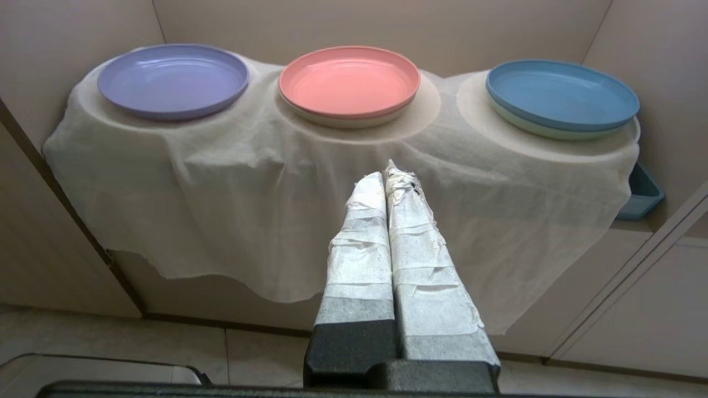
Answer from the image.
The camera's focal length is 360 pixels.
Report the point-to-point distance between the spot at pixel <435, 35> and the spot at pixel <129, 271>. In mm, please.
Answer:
694
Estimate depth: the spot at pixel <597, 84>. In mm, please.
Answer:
545
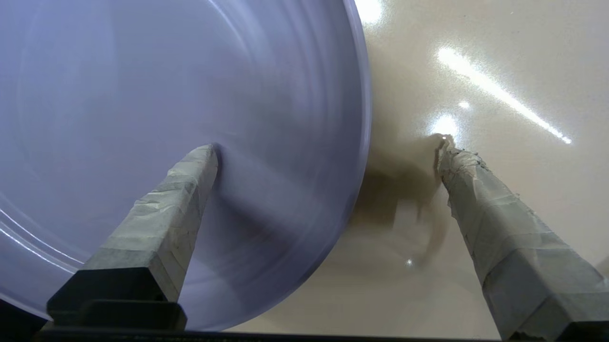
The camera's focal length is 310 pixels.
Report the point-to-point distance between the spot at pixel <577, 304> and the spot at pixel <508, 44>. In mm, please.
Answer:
93
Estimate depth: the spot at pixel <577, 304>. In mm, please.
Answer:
63
